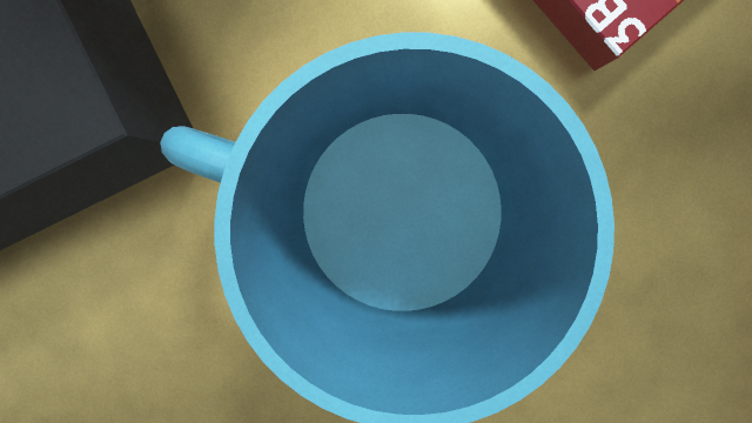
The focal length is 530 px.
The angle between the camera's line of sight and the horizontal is 87°.
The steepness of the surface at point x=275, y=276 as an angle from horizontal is 89°.
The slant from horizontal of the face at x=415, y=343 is 89°.
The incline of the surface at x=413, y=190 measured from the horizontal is 0°.
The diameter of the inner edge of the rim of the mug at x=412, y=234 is 7.9 cm.
